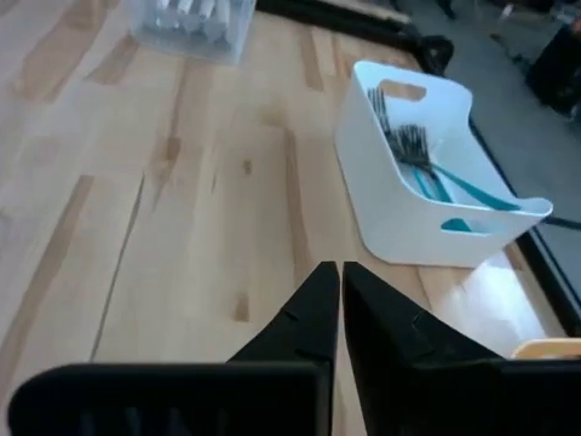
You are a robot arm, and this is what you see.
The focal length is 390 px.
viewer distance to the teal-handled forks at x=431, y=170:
16.4 in
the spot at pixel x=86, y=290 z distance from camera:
9.7 in
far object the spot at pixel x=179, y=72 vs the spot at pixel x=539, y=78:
the spot at pixel x=539, y=78
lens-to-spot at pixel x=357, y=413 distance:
9.3 in
